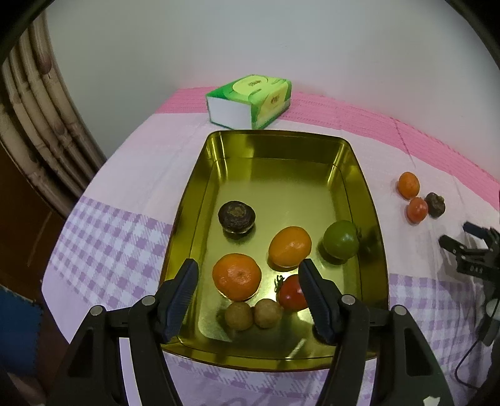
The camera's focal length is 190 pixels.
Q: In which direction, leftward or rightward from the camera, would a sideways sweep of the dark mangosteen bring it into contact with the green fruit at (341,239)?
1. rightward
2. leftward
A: 1
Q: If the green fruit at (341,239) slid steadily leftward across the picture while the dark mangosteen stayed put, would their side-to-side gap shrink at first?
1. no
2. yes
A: 2
